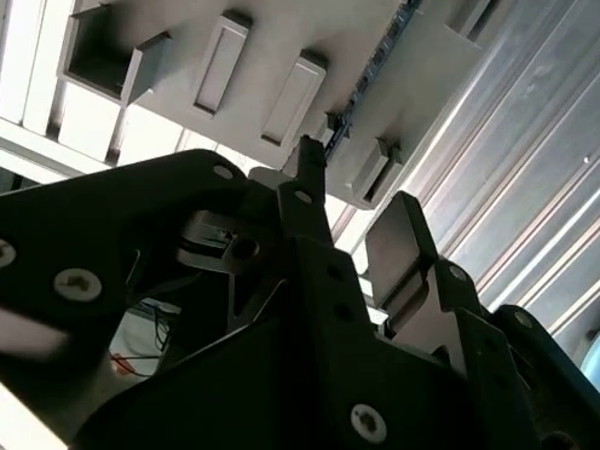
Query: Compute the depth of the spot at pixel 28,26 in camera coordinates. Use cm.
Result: approximately 28.2 centimetres
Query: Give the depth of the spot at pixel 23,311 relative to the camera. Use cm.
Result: approximately 6.4 centimetres
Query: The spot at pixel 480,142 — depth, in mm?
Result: approximately 299 millimetres
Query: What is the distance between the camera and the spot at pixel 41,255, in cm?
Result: approximately 7.2 centimetres
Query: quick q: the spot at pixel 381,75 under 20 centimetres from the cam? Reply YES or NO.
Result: NO
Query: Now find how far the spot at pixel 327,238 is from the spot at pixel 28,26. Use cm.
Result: approximately 26.7 centimetres
